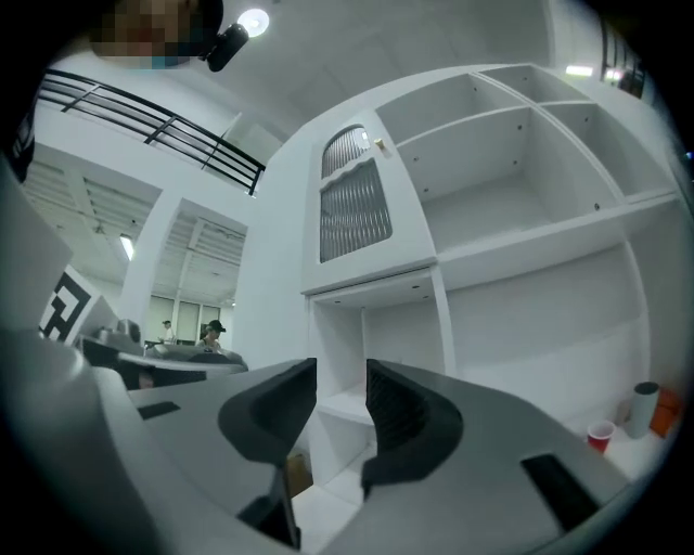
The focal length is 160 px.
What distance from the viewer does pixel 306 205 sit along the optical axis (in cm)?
47.1

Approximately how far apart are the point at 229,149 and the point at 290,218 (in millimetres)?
2100

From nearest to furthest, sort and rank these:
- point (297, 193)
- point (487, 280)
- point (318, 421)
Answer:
point (318, 421) < point (487, 280) < point (297, 193)

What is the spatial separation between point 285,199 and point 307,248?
105.5 cm

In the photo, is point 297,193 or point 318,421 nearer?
point 318,421

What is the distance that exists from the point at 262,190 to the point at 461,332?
2.32m

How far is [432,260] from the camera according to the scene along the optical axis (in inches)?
9.13

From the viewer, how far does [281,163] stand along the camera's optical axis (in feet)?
5.49

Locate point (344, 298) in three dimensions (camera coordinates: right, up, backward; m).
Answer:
(-0.004, -0.044, -0.362)

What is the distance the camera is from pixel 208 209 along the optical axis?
1.31 meters

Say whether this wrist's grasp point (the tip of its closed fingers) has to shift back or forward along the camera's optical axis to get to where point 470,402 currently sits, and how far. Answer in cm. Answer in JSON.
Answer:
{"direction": "back", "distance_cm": 6.2}

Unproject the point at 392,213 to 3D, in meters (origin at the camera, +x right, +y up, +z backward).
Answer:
(0.086, 0.123, -0.286)

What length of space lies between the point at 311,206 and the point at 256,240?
47.70 inches

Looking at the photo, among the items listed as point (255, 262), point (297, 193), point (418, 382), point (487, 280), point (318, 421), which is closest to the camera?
point (418, 382)

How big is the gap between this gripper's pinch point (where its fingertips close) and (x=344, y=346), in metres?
0.35

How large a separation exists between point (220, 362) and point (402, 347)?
0.79 metres

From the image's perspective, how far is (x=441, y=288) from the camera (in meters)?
0.22

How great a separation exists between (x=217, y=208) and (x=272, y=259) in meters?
1.06

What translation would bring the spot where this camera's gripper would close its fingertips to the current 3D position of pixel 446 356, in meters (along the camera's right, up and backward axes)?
(0.149, -0.056, -0.092)

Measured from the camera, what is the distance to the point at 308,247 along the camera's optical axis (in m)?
0.41

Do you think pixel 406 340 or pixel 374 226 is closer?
pixel 374 226

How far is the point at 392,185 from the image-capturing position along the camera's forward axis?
11.80 inches

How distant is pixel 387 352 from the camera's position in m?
0.47

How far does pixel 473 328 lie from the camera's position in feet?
1.18

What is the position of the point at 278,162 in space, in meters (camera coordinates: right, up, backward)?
(-0.885, 1.534, -1.785)

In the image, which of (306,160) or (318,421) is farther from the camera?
(306,160)

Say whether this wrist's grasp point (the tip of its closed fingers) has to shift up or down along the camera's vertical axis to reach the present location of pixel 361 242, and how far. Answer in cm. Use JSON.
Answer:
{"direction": "up", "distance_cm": 12.6}
